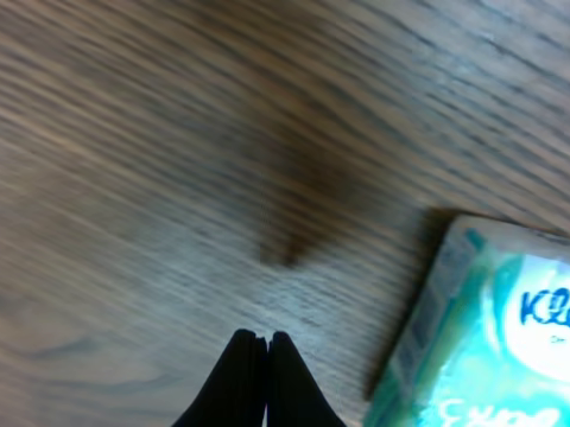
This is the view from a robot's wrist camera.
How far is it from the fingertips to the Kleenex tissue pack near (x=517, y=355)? Looks like 5.9 cm.
